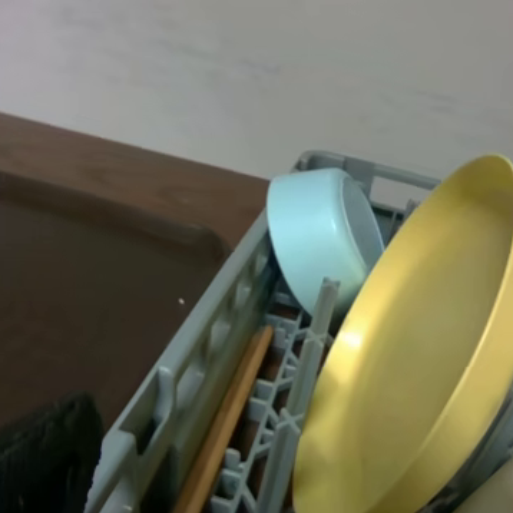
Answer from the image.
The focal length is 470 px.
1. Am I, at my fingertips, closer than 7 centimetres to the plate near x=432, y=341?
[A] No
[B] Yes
[A] No
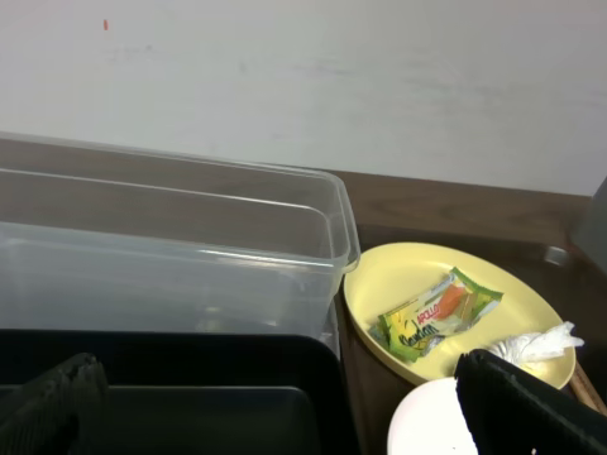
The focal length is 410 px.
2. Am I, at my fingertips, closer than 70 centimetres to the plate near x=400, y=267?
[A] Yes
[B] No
[A] Yes
